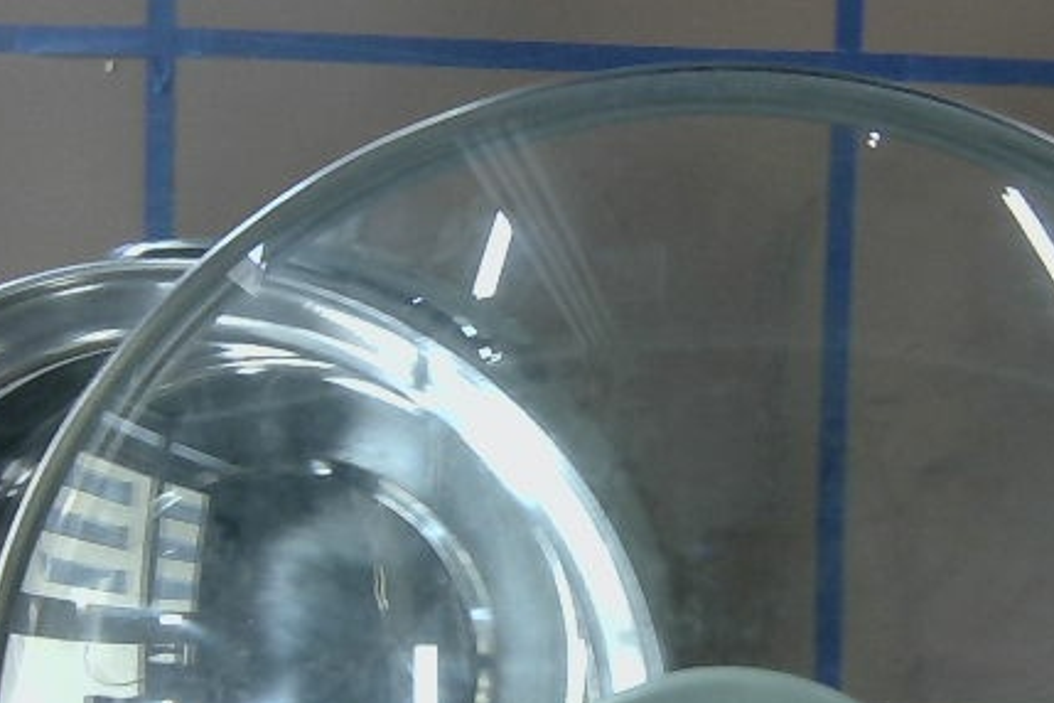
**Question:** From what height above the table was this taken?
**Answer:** Approx. 41.3 centimetres.

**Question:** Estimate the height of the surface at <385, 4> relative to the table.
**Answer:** Approx. 0.0 centimetres.

